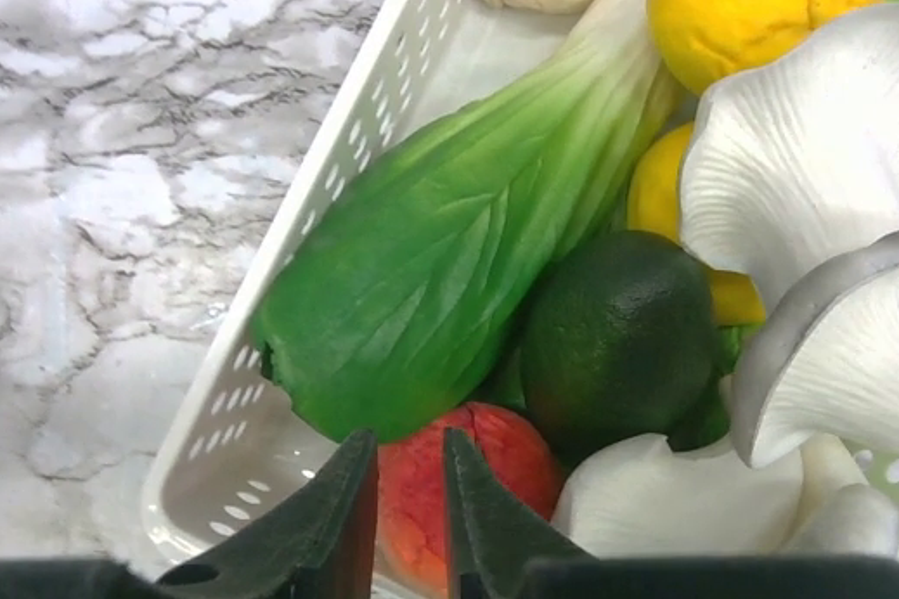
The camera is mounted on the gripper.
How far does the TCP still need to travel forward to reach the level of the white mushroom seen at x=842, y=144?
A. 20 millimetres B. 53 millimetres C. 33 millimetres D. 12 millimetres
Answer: B.
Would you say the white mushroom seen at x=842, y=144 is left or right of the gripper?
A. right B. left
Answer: A.
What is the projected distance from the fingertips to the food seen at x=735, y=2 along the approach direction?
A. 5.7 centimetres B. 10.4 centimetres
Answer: B.
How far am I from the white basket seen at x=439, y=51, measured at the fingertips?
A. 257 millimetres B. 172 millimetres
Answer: B.
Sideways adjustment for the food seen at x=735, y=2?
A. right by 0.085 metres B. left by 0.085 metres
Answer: A.
